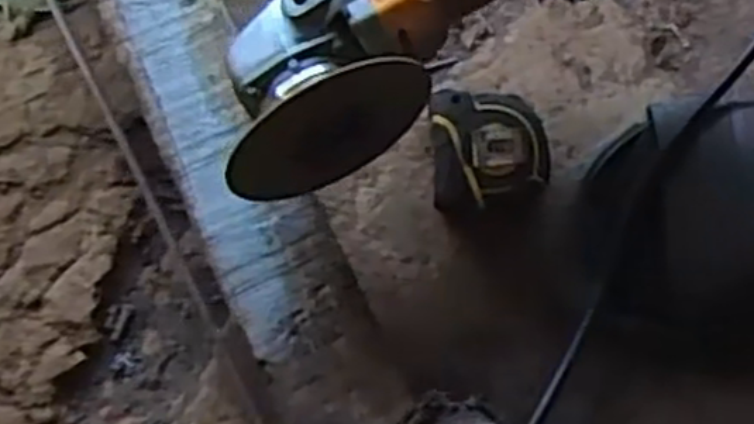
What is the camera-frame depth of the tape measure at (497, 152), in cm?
50.8
